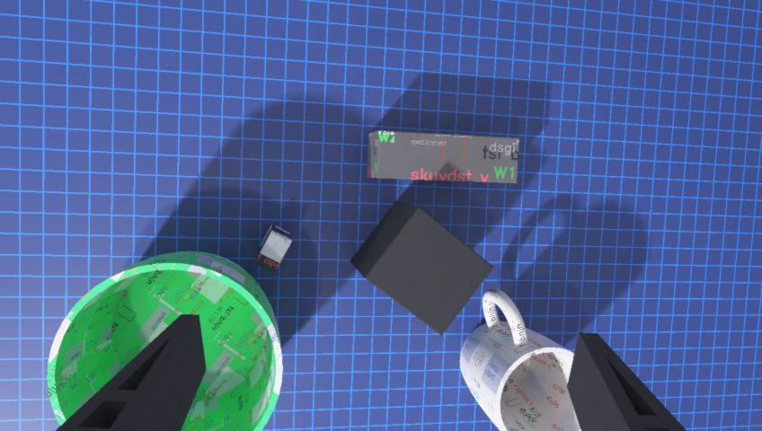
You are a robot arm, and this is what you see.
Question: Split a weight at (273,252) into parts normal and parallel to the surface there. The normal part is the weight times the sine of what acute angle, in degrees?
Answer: 90

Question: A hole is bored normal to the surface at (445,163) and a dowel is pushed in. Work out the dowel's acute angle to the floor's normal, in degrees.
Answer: 0

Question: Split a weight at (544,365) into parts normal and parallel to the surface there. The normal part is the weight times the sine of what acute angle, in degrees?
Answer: 6

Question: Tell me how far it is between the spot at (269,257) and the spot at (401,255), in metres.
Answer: 0.089

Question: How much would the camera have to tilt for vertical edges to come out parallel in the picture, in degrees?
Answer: 78

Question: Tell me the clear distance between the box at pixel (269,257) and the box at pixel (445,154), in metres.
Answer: 0.073

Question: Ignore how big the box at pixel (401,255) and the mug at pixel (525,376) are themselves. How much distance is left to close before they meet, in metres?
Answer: 0.020

